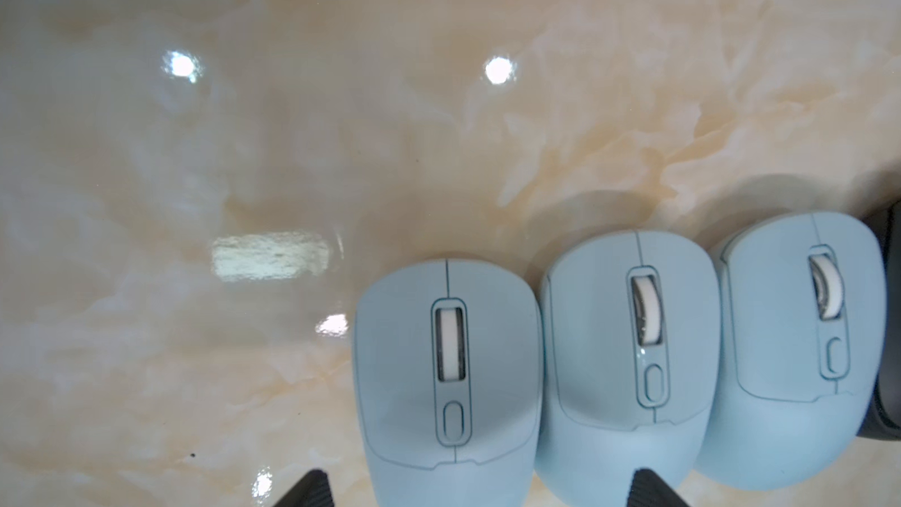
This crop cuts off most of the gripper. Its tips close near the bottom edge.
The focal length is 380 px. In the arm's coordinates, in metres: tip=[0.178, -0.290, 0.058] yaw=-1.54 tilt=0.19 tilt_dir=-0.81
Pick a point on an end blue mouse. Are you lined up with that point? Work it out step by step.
End blue mouse: pixel (446, 400)
Going straight down, the gripper lands at: (476, 446)
Error right in the picture ≈ -0.008 m
Error up in the picture ≈ 0.013 m
Picture right, in the arm's axes = (cos(yaw), sin(yaw)) = (cos(-1.54), sin(-1.54)) = (0.031, -1.000)
Picture up, in the arm's axes = (-sin(yaw), cos(yaw)) = (1.000, 0.031)
Move = error right · picture right + error up · picture up = -0.008 · (0.031, -1.000) + 0.013 · (1.000, 0.031) = (0.013, 0.008) m
Goal = tip + move = (0.178, -0.290) + (0.013, 0.008) = (0.191, -0.282) m
Distance to move = √(0.013² + 0.008²) = 0.015 m
Lined up (within 0.02 m)? 0.015 < 0.02, so yes
